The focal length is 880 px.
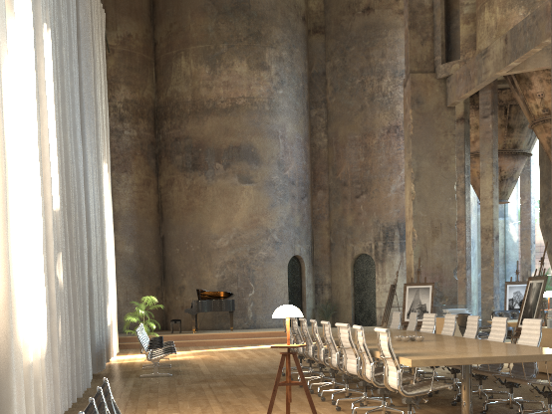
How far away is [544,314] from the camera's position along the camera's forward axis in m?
51.8

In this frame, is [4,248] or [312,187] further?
[312,187]

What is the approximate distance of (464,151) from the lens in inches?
890

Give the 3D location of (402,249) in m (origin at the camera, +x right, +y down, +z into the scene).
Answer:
(3.97, 1.34, 27.91)

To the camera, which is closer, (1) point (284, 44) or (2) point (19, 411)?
(2) point (19, 411)

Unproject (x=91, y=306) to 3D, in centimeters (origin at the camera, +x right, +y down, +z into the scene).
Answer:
(-323, 171, 1521)

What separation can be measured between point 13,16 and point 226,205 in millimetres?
19750

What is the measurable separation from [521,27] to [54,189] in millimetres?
10704

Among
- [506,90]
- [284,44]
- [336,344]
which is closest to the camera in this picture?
[336,344]

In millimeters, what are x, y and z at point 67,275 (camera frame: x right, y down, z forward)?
(-2595, 839, 10866)

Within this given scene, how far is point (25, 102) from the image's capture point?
8.00 m

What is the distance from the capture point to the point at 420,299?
1948 centimetres

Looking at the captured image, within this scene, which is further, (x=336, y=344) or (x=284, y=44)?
(x=284, y=44)

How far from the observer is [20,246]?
24.1 feet

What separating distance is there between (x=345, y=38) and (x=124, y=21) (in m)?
6.95

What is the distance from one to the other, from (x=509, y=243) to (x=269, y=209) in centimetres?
1979

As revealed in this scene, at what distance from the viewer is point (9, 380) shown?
6636 millimetres

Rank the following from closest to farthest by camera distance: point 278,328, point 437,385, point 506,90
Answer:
point 437,385 → point 506,90 → point 278,328

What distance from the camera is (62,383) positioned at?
976 centimetres

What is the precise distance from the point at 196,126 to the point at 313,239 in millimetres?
5338

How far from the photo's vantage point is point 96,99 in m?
18.2

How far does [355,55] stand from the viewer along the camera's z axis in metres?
29.0

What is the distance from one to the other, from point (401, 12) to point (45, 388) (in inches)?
894
